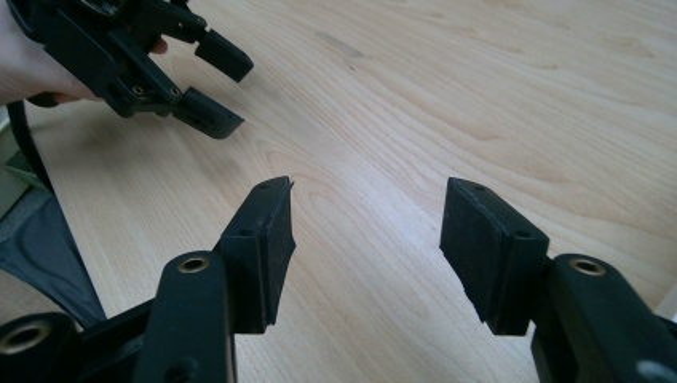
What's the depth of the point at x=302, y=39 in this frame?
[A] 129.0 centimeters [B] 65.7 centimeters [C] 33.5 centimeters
C
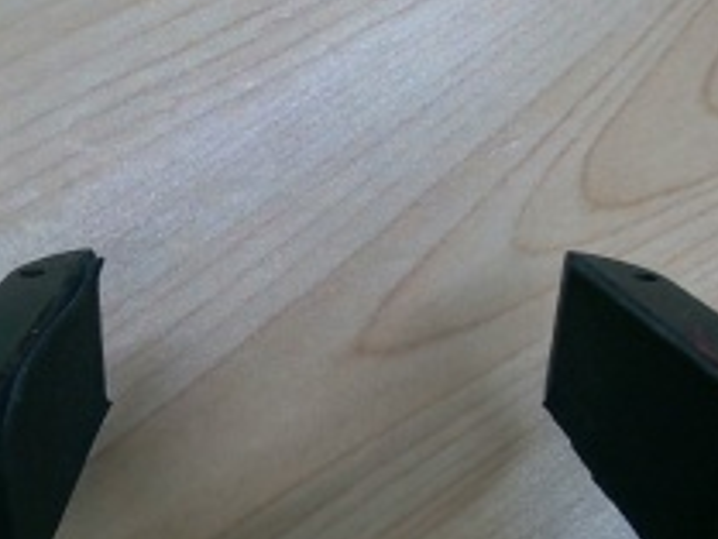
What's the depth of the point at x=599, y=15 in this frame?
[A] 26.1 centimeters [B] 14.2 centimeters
B
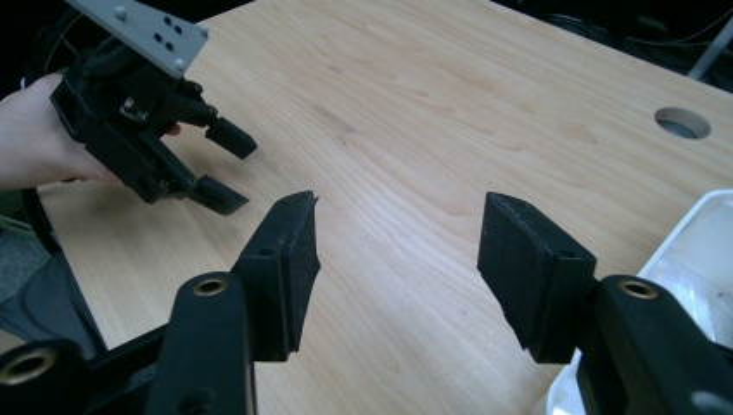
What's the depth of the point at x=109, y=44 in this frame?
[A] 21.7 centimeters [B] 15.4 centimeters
A
